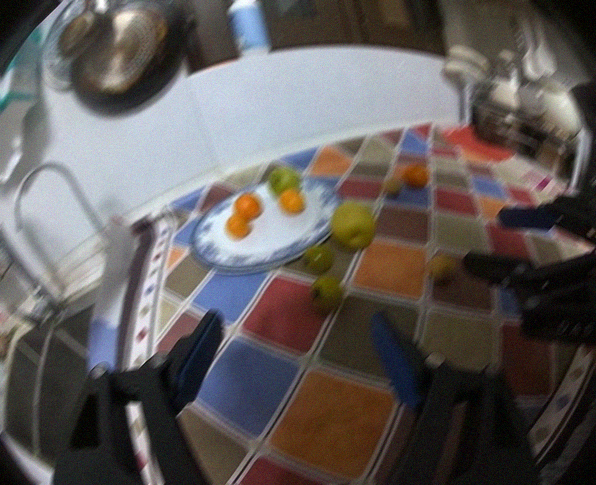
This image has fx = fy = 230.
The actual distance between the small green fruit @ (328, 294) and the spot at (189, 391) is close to 5 inches.
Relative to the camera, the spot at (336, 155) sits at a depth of 16 inches.
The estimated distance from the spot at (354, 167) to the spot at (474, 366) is 15 inches.
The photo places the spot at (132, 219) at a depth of 14 inches.
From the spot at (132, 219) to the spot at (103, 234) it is 4 inches.
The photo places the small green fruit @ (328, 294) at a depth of 7 inches.
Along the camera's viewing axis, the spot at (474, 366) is 5 inches out.
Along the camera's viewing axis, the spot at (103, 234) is 11 inches out.
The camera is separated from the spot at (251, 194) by 13 inches.
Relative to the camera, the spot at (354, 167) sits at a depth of 16 inches.
